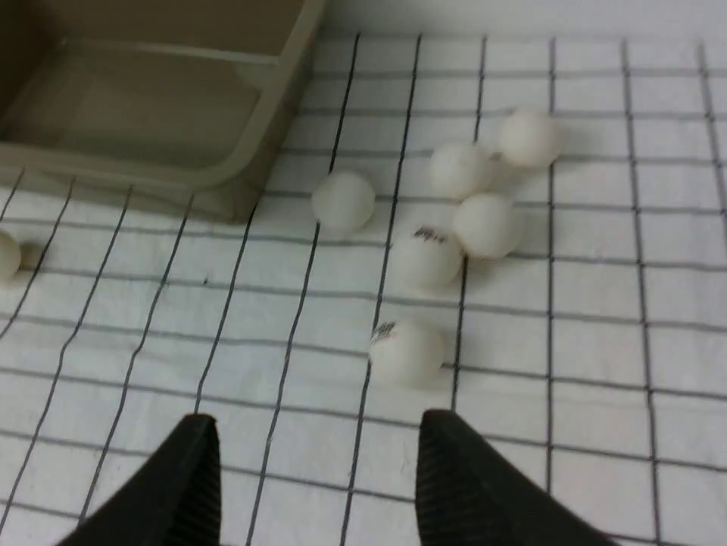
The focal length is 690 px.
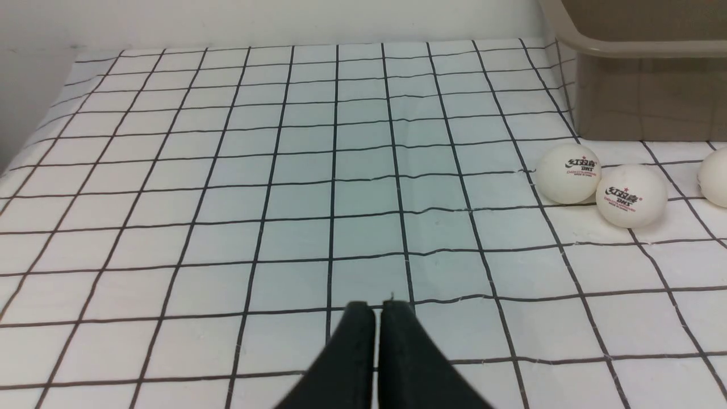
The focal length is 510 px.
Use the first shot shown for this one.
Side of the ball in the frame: right.
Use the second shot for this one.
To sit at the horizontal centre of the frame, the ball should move left.
